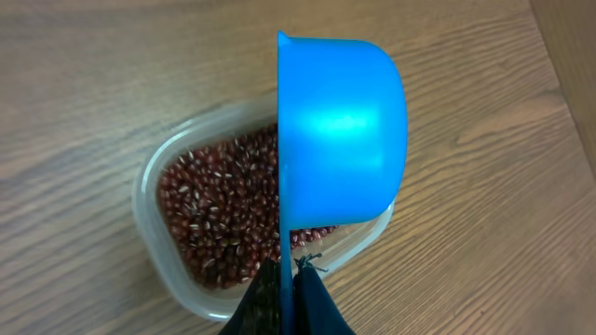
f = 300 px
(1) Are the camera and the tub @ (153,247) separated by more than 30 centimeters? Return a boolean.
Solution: false
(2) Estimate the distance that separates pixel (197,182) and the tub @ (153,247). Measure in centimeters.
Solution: 4.8 centimeters
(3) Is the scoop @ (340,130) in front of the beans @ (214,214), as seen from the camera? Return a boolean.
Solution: true
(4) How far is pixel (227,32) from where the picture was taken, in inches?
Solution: 10.2 inches
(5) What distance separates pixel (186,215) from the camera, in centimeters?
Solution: 18.2 centimeters
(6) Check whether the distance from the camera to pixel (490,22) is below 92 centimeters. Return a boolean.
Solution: true
